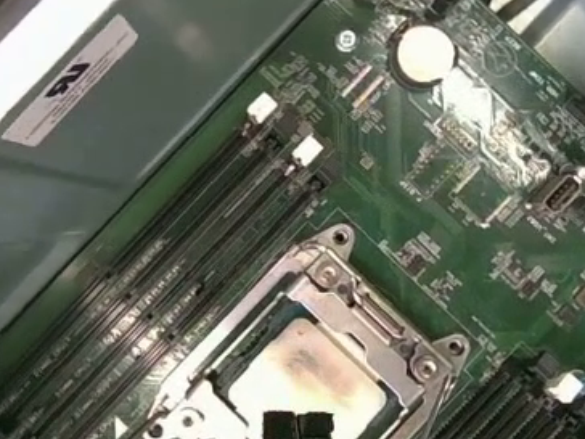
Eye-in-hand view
So how far away from us is the green motherboard located at x=505, y=238 in this picture? Measure in inches. Answer in a sentence. Its depth is about 9.0 inches.
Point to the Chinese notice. This photo doesn't show any Chinese notice.
distance from camera to the spot at x=225, y=423? Measure in inches. Tell me briefly. Maybe 8.6 inches.
